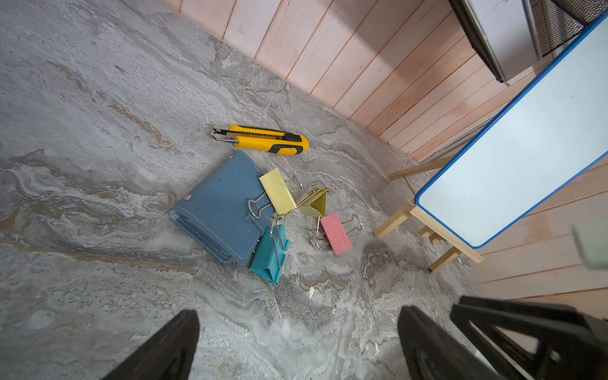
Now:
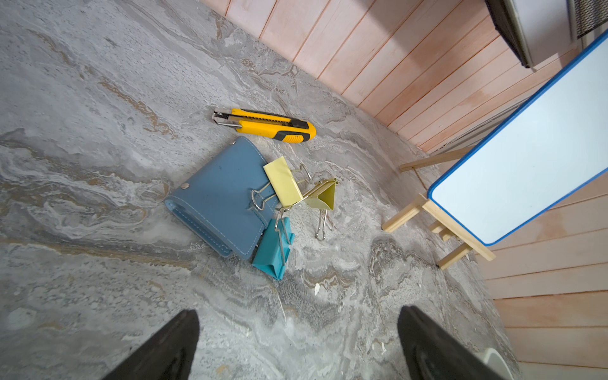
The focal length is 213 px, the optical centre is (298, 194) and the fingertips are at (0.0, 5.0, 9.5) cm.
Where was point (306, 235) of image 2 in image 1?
[300, 242]
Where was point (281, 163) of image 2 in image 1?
[275, 174]
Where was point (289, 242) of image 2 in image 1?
[284, 248]
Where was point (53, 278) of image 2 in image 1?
[69, 283]
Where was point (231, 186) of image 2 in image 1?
[229, 197]
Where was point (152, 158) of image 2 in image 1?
[156, 172]
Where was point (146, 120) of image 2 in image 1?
[151, 138]
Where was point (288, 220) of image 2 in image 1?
[283, 227]
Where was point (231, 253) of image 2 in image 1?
[230, 258]
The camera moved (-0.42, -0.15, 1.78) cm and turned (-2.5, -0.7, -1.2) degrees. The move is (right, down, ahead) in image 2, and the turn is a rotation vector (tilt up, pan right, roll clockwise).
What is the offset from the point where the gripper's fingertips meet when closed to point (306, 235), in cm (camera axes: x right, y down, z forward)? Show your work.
Same point in image 1: (300, 242)
Lens distortion: small
With the camera's turn undone = (300, 242) rotated by (2.5, 0.7, 1.2) degrees = (302, 232)
Disparity in x = 302 - 306 = -4 px, too small to triangulate
Depth ≈ 25.6 cm
Right of the camera ≈ 0.9 cm
Down from the camera ≈ 4.7 cm
From the fingertips = (right, down, depth) - fingertips = (0.9, 4.7, 25.6) - (0.0, 5.0, 9.5) = (0.9, -0.3, 16.1) cm
Between the fingers? no
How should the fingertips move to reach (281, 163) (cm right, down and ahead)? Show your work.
Same point in image 1: (275, 174)
Lens distortion: small
With the camera's turn undone = (275, 174) rotated by (2.5, 0.7, 1.2) degrees = (278, 164)
Disparity in x = 278 - 281 = -3 px, too small to triangulate
Depth ≈ 22.8 cm
Right of the camera ≈ -1.9 cm
Down from the camera ≈ -3.1 cm
From the fingertips = (right, down, depth) - fingertips = (-1.9, -3.1, 22.8) - (0.0, 5.0, 9.5) = (-1.9, -8.1, 13.3) cm
Between the fingers? no
